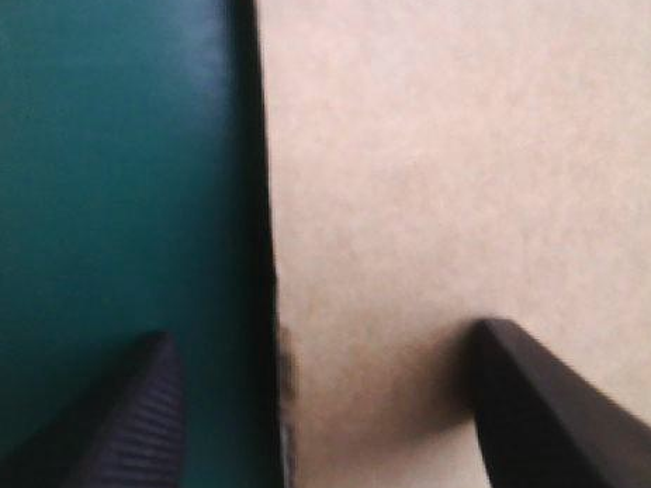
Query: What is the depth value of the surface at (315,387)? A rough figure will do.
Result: 115 millimeters.
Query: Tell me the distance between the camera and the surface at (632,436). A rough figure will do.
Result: 82 millimeters.
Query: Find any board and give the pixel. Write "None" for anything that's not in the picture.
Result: (509,104)
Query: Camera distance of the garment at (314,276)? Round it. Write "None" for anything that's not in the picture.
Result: None
